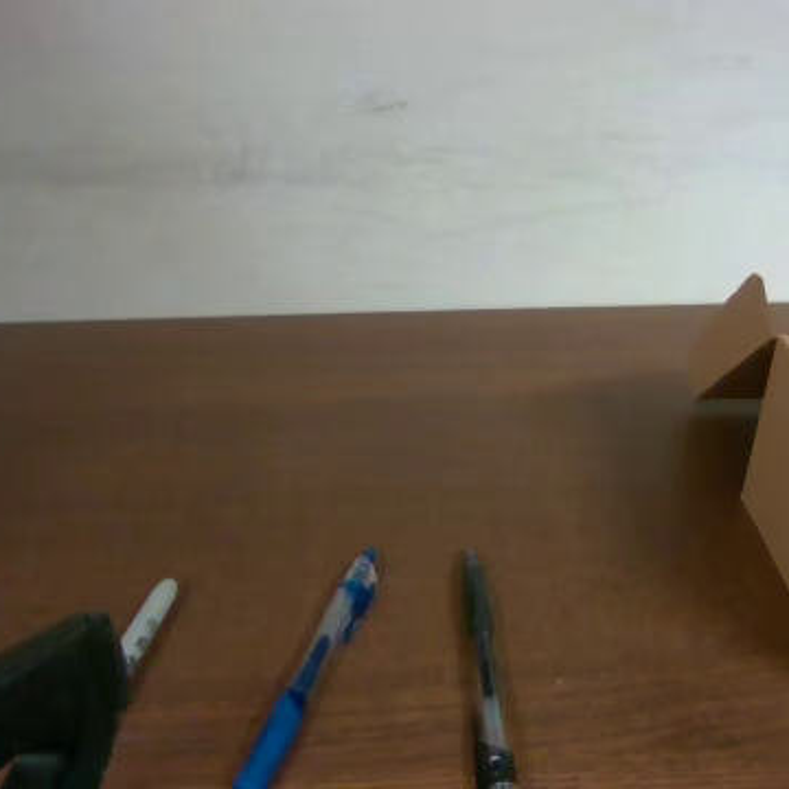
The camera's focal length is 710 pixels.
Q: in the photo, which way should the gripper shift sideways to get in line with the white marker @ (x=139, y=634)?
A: left
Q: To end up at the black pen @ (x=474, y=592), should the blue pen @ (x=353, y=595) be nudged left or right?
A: right
